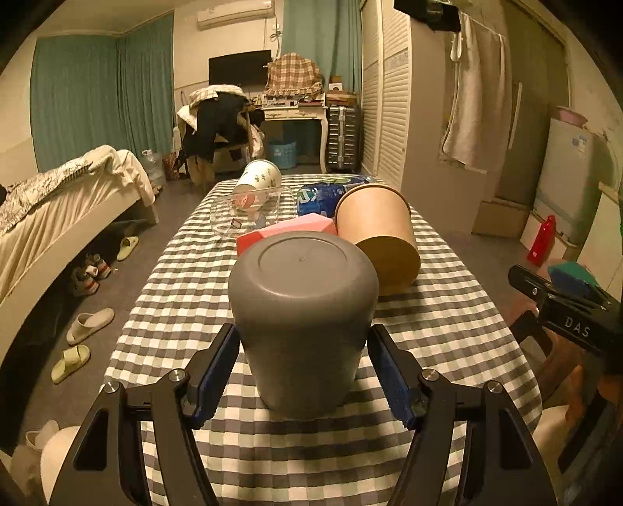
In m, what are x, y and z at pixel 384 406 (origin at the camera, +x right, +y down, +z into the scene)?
(0.056, 0.097, 0.139)

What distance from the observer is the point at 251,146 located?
1.743 meters

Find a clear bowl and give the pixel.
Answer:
(249, 214)

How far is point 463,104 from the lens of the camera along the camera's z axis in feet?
2.822

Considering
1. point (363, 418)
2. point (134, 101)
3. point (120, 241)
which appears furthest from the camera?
point (134, 101)

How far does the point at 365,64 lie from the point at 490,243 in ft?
6.886

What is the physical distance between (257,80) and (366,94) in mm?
1189

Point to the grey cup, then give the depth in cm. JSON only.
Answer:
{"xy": [304, 323], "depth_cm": 8.3}

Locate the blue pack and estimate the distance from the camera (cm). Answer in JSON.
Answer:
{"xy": [327, 193], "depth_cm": 27.8}

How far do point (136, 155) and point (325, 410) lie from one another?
3.872m

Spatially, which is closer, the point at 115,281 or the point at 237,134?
the point at 115,281

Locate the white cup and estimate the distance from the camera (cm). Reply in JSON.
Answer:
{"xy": [259, 179], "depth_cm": 36.1}

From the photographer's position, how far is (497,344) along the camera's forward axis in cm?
16.5

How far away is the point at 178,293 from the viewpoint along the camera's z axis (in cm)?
22.8

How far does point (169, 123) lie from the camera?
7.844 ft

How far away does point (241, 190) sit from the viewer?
1.145ft

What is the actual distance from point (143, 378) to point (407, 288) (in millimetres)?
261

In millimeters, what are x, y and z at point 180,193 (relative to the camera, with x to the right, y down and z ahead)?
(-1170, -699, 2017)

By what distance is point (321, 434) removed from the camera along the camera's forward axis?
12.5cm

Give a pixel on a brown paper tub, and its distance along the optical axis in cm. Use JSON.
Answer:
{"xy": [376, 238], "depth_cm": 18.5}

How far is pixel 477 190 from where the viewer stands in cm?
118.0

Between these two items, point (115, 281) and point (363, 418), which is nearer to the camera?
point (363, 418)

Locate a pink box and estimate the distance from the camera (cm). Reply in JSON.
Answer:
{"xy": [303, 224], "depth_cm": 22.7}
